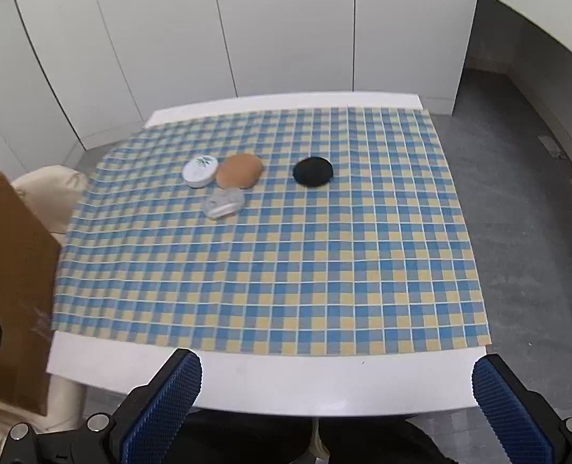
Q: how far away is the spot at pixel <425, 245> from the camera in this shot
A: Approximately 36.3 cm.
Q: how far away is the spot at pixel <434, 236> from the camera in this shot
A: Approximately 37.0 cm.
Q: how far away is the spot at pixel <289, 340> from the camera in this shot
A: Approximately 32.1 cm.
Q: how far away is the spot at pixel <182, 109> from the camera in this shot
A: Approximately 62.3 cm.
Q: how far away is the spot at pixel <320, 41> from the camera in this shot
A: Approximately 105.0 cm.
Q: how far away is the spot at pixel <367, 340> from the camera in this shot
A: Approximately 30.9 cm.
